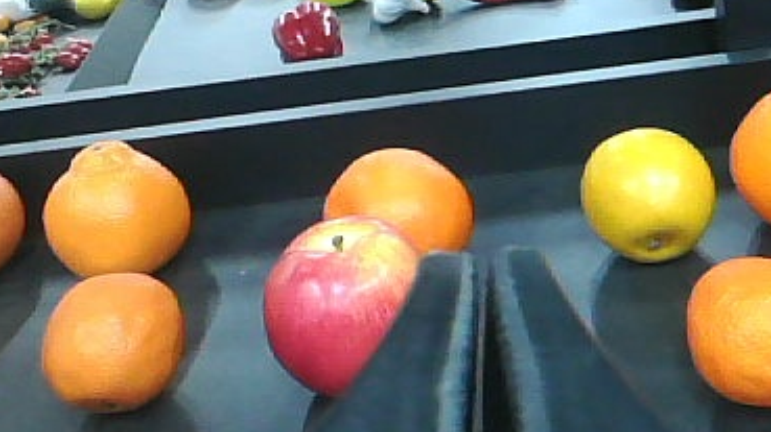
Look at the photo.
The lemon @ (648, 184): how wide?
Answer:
Best guess: 0.084 m.
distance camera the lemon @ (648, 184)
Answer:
Looks like 0.637 m.
